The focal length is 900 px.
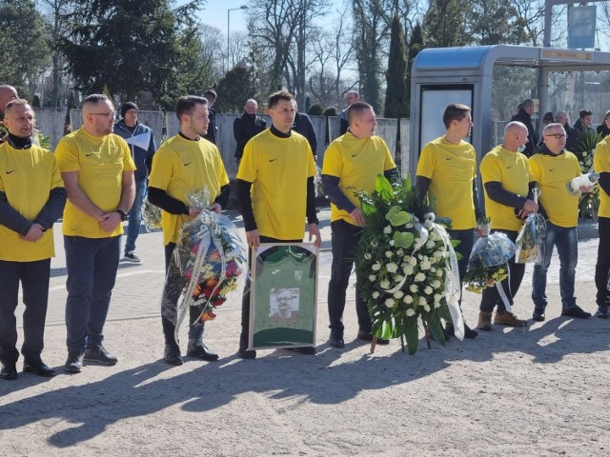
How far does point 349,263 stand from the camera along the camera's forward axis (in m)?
7.49

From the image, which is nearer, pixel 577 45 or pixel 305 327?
pixel 305 327

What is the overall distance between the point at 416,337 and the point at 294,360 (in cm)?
100

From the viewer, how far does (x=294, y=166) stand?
7.03m

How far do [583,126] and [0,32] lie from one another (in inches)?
1253

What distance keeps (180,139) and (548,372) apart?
3302 mm

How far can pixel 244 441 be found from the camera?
5.18m

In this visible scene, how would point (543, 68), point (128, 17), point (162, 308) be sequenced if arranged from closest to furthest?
point (162, 308), point (543, 68), point (128, 17)

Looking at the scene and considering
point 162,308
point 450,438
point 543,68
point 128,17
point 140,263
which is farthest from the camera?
point 128,17

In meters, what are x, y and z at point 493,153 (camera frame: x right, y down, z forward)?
(1.72, -0.68, 8.19)

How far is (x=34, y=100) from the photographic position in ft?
148

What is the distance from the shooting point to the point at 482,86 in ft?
42.8

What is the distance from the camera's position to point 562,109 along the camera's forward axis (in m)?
16.4

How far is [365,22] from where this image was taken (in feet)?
179

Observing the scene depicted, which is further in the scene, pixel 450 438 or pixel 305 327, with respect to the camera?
pixel 305 327

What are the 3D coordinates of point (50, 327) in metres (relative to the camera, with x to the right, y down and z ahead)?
(-2.24, 0.87, 7.86)

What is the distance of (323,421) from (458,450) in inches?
35.0

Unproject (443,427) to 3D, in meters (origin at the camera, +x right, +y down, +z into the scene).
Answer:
(0.85, 1.22, 5.50)

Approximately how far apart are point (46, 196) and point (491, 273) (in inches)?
151

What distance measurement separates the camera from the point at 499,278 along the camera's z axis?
786 cm

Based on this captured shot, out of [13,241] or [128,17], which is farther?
[128,17]

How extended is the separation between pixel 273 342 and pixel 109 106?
7.28ft

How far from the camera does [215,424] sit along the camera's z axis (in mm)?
5449
